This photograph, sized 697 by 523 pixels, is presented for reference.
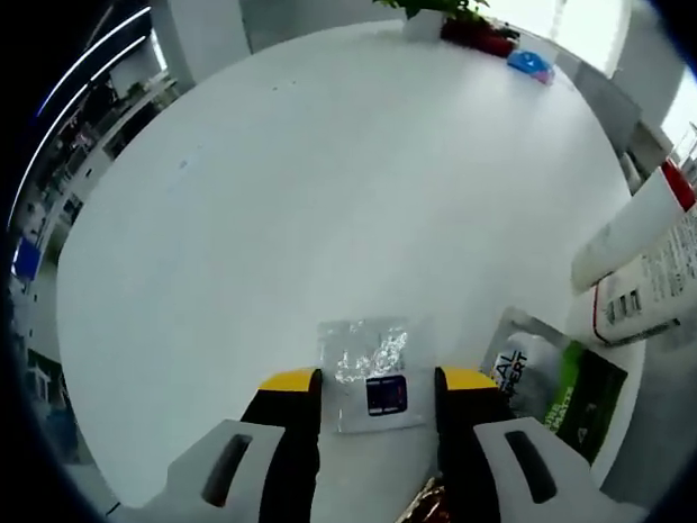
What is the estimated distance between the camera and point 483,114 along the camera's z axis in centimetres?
23.1

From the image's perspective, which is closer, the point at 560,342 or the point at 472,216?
the point at 560,342

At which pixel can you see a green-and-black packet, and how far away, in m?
[554, 385], 0.096 m

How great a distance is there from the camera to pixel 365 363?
0.120 metres

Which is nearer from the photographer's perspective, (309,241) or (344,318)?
(344,318)

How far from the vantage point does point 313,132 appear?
0.754ft

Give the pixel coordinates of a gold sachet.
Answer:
(421,514)

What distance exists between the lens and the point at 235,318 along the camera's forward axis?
0.483 feet

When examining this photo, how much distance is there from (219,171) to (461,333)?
27.2 cm

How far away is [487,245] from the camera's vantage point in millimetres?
149

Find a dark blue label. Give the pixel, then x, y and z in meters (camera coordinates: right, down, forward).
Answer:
(387,396), at (0.019, 0.072, 0.111)

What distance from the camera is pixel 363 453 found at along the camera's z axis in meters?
0.102

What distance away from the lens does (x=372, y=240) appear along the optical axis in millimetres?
161

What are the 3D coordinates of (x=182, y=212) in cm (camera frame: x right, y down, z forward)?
(-17.7, -5.3, 20.4)

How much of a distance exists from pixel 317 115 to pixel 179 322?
0.260 metres

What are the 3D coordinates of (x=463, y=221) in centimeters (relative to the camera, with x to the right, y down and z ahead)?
(8.5, -3.1, 16.0)

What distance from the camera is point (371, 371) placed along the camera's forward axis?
0.118 m

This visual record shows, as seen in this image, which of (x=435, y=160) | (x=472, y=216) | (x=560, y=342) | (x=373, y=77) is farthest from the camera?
(x=373, y=77)

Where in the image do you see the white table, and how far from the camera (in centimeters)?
(325, 182), 19.1 centimeters

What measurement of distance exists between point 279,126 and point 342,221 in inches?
6.83

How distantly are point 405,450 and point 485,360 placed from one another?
71mm
